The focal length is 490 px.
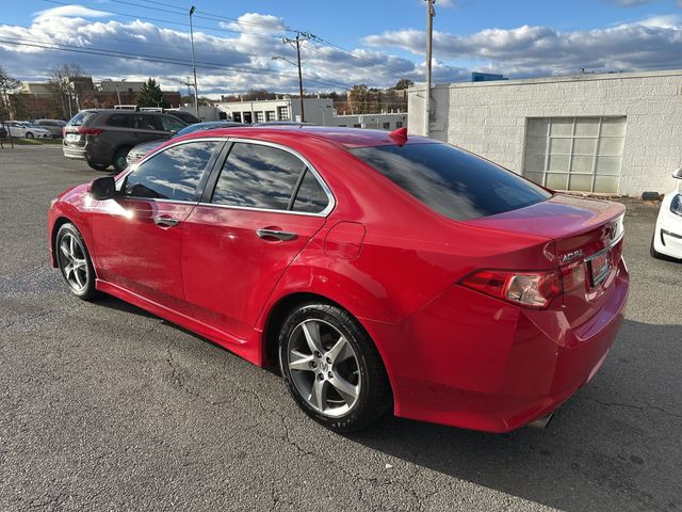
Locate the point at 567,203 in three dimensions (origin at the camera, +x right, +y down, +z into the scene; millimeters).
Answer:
(1331, -310, 2891)

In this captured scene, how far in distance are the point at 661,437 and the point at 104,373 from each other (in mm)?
3393

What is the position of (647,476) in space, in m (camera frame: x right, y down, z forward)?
(1.47, 1.06, 2.36)

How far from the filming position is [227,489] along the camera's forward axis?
2.29 metres

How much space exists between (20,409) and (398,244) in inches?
96.1

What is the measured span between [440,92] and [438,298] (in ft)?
52.0

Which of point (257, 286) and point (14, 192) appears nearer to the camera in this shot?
point (257, 286)

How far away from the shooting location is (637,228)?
28.8 feet

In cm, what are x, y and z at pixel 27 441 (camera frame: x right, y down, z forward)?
(-166, 98, 261)

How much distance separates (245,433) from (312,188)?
1.40 metres

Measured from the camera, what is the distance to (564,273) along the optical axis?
7.00 ft

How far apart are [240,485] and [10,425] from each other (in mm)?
1452

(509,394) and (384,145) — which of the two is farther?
(384,145)

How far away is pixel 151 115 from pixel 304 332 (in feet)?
48.0

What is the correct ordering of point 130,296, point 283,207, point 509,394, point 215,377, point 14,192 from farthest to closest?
point 14,192 → point 130,296 → point 215,377 → point 283,207 → point 509,394

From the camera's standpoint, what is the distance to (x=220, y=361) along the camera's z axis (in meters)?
3.51

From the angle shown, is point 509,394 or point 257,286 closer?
point 509,394

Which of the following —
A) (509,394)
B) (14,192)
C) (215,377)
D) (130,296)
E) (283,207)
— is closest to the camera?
(509,394)

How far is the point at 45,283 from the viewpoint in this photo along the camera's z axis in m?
5.16

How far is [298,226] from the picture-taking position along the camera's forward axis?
2645 millimetres

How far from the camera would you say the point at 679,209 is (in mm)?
5906

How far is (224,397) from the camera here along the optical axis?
3.05 m

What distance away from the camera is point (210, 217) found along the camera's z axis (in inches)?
122
